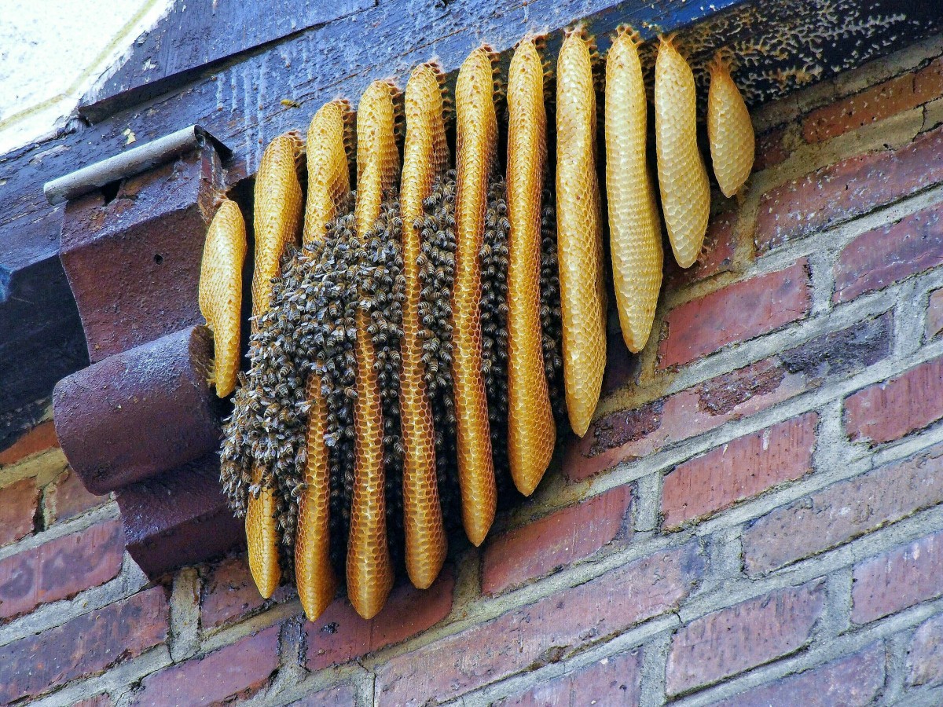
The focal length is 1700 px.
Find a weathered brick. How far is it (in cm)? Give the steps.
Position in the image: (726, 397)
Endpoints: (562, 466), (890, 333)
Apparent size = sqrt((890 - 562)^2 + (466 - 333)^2) = 354 px
Real size ≈ 25.0 cm
Depth = focal length * real size / apparent size = 1700 * 25.0 / 354 = 120.1 cm
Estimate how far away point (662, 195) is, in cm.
122.7
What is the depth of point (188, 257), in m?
1.341
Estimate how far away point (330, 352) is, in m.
1.184
